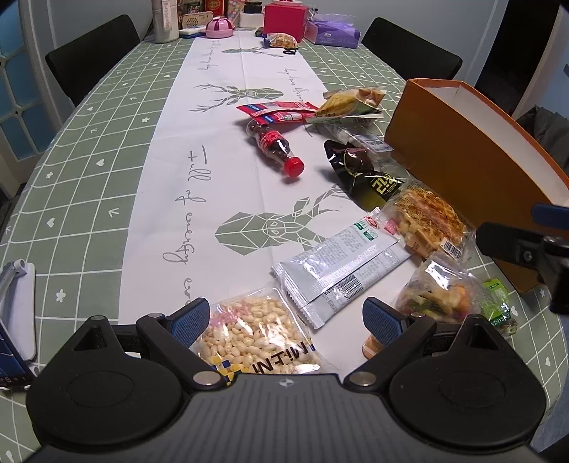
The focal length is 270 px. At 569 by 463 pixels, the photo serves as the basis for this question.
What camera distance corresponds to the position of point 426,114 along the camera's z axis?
26.9cm

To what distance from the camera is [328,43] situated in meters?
0.659

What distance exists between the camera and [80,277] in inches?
7.94

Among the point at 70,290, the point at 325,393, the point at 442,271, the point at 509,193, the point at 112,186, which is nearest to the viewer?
the point at 325,393

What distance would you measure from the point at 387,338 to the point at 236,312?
0.112 meters

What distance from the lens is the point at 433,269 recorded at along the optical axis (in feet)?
0.554

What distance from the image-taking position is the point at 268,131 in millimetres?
299

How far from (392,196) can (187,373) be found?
272 mm

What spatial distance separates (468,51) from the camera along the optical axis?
2.940 ft

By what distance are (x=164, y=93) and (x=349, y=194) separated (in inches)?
14.99

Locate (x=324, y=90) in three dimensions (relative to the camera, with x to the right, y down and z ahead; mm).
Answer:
(75, -282, 450)

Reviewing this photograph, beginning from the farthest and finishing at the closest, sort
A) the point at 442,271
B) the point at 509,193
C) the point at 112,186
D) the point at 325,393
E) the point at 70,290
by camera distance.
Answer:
the point at 112,186 → the point at 509,193 → the point at 70,290 → the point at 442,271 → the point at 325,393

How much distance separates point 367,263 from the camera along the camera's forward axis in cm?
23.5

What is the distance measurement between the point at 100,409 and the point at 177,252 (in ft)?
0.663

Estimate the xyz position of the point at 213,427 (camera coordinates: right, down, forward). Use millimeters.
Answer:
(-15, 39, 43)

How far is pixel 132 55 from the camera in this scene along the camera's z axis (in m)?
0.551

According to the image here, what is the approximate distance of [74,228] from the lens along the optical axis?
0.230 meters

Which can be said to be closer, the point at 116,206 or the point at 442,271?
the point at 442,271

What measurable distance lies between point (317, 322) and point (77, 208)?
0.295 meters

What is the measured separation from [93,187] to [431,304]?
0.374 m

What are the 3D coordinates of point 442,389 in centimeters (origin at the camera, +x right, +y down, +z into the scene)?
(3.8, 3.7, 4.8)

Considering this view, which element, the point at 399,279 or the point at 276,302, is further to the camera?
the point at 399,279

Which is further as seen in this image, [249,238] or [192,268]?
[249,238]
